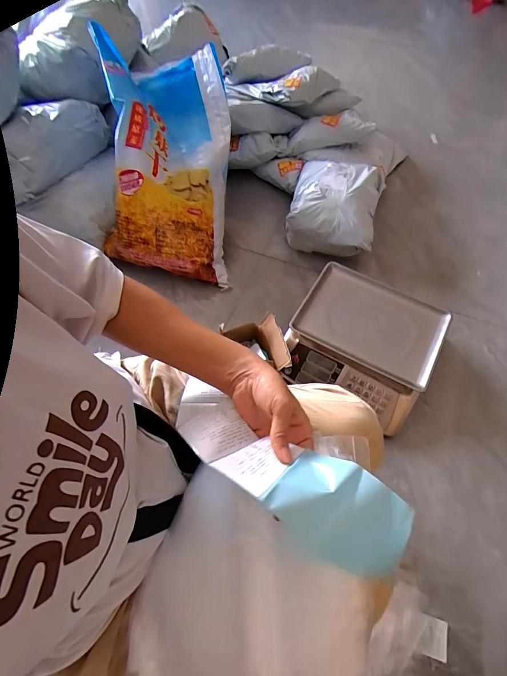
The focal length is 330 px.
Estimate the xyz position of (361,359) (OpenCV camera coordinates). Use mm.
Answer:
(250, 51, 779)

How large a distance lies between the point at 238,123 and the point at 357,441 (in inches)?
46.40

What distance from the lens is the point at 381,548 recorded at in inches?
11.47

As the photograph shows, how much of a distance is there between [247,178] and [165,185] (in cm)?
38.9

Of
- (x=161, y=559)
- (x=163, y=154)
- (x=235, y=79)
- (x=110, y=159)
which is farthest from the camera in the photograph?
(x=235, y=79)

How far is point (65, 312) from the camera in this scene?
335 millimetres

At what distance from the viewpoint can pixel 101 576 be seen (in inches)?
11.20

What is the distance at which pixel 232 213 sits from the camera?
112.0 cm

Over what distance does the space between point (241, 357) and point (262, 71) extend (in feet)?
4.313

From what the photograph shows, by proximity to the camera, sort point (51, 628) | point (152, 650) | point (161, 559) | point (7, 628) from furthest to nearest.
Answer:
point (161, 559) > point (152, 650) > point (51, 628) > point (7, 628)

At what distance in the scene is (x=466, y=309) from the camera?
0.935 metres

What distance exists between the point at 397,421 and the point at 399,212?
735mm

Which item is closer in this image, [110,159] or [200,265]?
[200,265]

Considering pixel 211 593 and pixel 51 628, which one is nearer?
pixel 51 628

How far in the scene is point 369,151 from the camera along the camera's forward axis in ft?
3.745

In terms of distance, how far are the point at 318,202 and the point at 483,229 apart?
564mm

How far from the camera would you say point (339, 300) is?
849 mm

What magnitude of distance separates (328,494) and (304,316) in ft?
1.855

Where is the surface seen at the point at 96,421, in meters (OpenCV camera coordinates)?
(-0.131, 0.069, 0.278)

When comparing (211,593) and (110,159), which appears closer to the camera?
(211,593)

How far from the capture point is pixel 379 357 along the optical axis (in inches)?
30.48

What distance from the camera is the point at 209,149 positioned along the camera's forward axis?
0.941m

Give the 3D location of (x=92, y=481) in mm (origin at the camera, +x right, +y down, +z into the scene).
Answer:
(-130, 116, 271)
